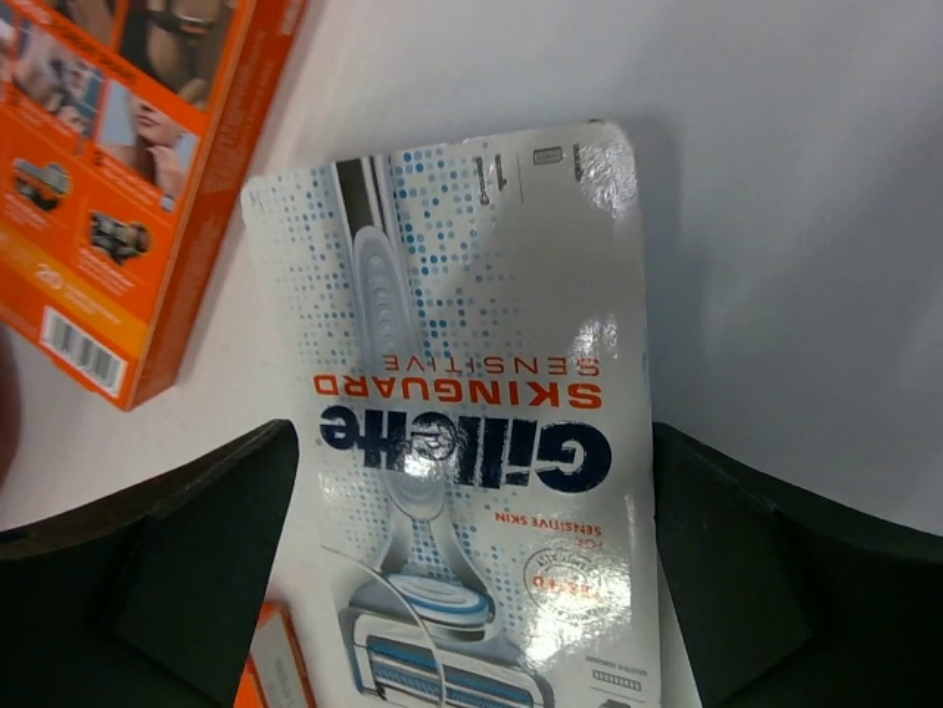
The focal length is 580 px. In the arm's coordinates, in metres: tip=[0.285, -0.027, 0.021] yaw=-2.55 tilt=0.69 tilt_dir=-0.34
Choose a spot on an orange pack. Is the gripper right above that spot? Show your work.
Orange pack: pixel (136, 99)
Going straight down, the gripper lands at: (457, 425)
Gap right in the picture ≈ -0.095 m
Gap up in the picture ≈ 0.081 m
Picture right, in the arm's axes = (cos(yaw), sin(yaw)) = (cos(-2.55), sin(-2.55)) = (-0.830, -0.558)
Picture up, in the arm's axes = (-sin(yaw), cos(yaw)) = (0.558, -0.830)
Move = gap right × picture right + gap up × picture up = -0.095 × (-0.830, -0.558) + 0.081 × (0.558, -0.830) = (0.124, -0.014) m
Goal = tip + move = (0.285, -0.027) + (0.124, -0.014) = (0.409, -0.041) m
Length of the move = √(0.124² + (-0.014)²) = 0.125 m
Lined up (within 0.02 m)? 0.125 ≥ 0.02, so no
